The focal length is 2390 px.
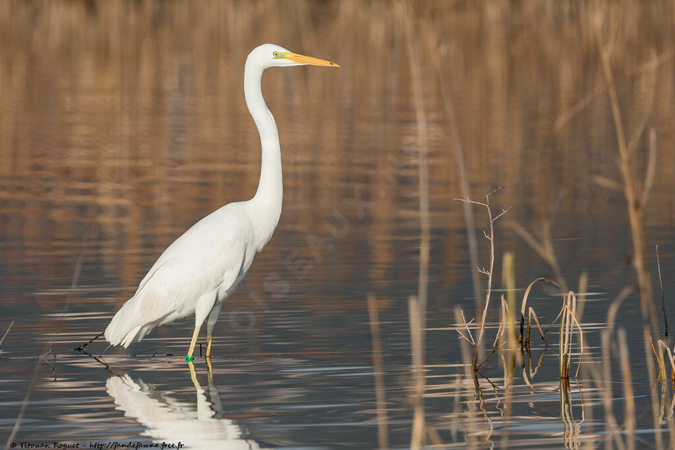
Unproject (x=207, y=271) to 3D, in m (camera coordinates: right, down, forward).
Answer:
(-0.88, 0.32, 16.20)

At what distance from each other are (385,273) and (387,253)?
1.73 meters

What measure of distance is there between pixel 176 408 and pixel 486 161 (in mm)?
18935

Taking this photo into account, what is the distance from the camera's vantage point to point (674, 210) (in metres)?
25.2

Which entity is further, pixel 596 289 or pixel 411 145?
pixel 411 145

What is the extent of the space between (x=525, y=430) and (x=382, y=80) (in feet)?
123

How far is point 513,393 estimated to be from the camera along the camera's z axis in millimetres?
13312

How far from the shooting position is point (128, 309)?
1581cm

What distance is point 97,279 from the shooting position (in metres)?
20.6

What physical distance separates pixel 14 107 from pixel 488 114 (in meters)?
9.13

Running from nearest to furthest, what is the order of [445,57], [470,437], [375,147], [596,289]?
[470,437], [596,289], [375,147], [445,57]

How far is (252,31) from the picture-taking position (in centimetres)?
5750

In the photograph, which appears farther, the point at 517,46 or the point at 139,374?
the point at 517,46

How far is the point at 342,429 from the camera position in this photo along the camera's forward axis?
39.8 feet

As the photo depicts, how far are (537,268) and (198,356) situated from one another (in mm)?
4809

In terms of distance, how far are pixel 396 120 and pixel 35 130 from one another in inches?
232

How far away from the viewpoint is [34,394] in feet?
45.5

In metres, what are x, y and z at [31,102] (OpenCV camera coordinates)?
(-5.73, -2.30, 44.91)

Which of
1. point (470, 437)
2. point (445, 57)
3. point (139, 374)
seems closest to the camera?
point (470, 437)

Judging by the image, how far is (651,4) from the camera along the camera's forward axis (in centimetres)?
6606

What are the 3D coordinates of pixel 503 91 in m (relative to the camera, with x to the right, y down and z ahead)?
(3.20, -2.57, 46.03)

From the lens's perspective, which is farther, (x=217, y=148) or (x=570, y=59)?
(x=570, y=59)

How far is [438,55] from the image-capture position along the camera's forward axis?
9.20 meters
